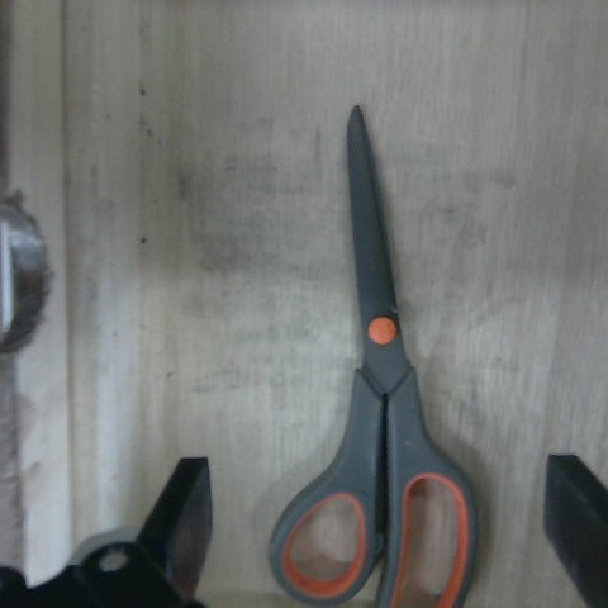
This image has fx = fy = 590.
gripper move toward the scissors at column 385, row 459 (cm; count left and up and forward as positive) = -1, 0, 4
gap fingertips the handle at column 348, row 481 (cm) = 4
